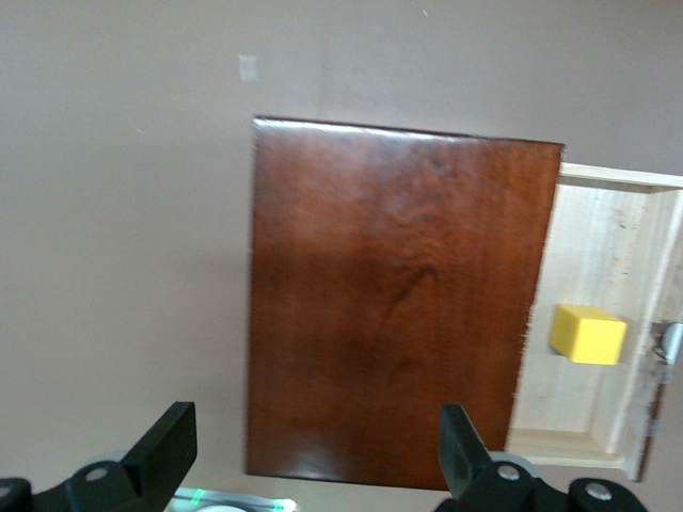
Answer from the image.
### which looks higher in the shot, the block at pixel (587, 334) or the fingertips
The block at pixel (587, 334).

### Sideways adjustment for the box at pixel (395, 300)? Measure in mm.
Right by 55 mm.

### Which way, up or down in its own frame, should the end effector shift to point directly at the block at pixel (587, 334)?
Down.

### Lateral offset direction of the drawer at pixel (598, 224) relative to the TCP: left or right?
Right.

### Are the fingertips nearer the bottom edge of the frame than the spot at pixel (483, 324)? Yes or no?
Yes.

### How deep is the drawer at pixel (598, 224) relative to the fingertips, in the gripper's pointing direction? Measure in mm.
291 mm.

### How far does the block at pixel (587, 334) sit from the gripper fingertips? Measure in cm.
36.2 cm.

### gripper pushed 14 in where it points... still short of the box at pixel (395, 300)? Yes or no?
No.

